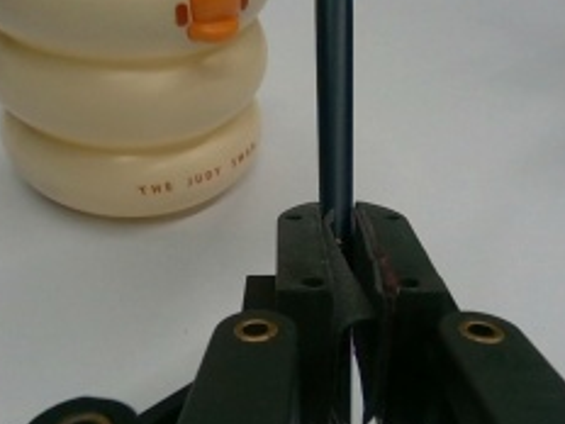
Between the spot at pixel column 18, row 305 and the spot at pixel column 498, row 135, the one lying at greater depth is the spot at pixel column 498, row 135.
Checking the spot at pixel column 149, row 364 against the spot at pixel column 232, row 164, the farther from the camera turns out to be the spot at pixel column 232, row 164.
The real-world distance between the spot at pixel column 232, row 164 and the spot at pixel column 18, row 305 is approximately 89 mm.
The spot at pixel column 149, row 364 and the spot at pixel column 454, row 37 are 323 mm apart.
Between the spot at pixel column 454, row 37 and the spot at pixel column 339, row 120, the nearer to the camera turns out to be the spot at pixel column 339, row 120.
